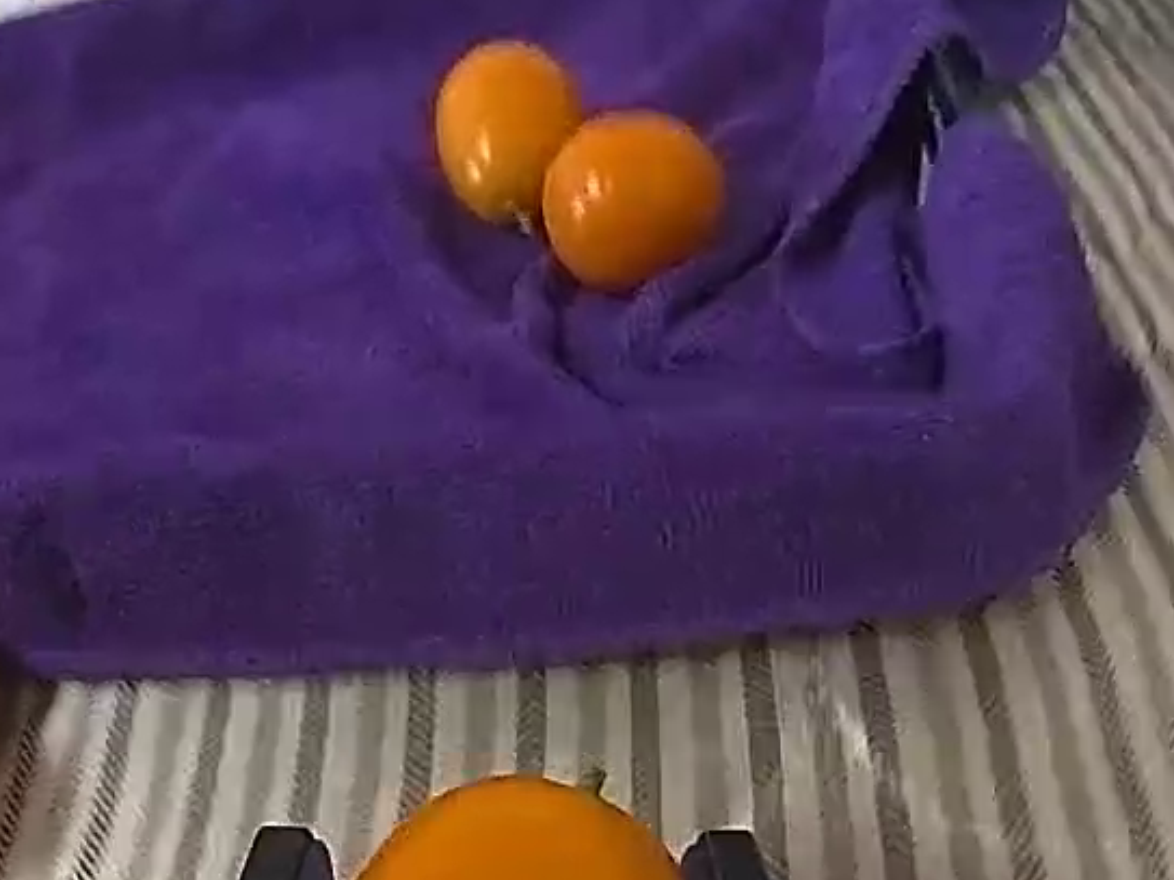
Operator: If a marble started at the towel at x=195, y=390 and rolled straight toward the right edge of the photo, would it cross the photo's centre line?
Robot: Yes
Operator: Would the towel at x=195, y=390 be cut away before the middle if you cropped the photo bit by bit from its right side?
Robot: No
